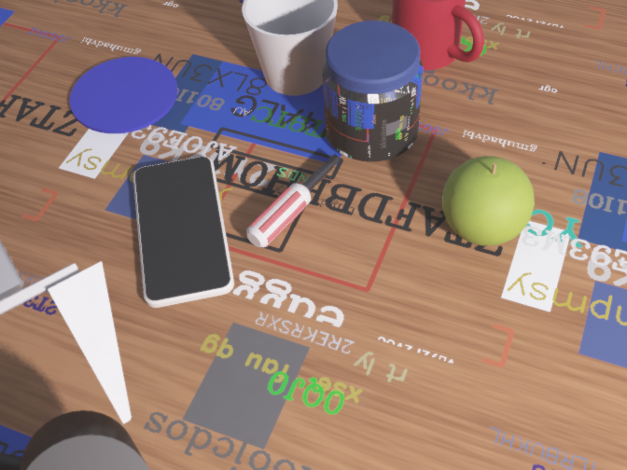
The camera is separated from the phone seen at (181,232) by 25.5 inches.
Seen from the camera, the screwdriver seen at (286,207) lies at a depth of 25.3 inches.
In this image, the depth of the jar seen at (372,90) is roughly 24.7 inches.
